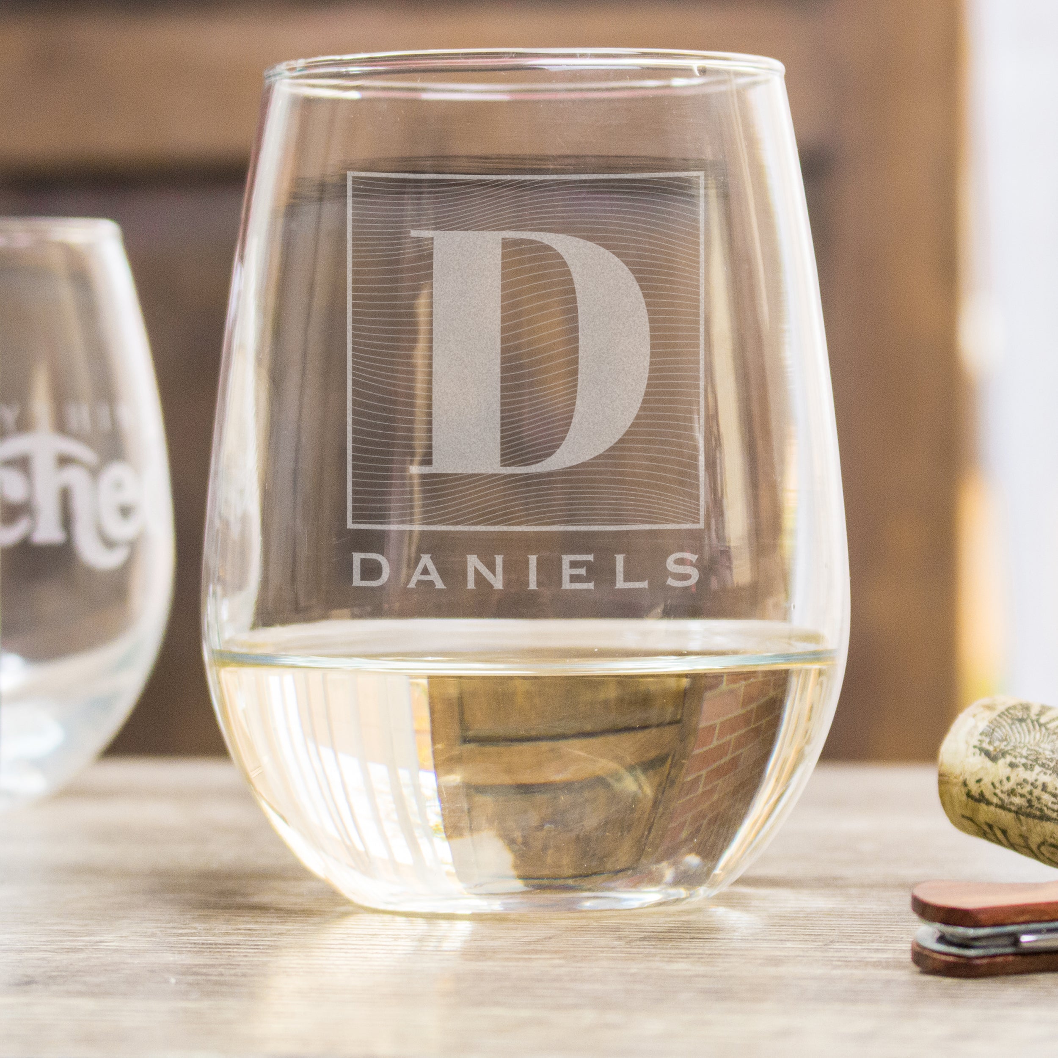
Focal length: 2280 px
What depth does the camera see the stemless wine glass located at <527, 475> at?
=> About 320 mm
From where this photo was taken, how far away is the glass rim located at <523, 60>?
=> About 320 mm
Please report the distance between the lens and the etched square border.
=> About 322 mm
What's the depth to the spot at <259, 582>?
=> About 331 mm
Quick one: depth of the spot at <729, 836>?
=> About 337 mm
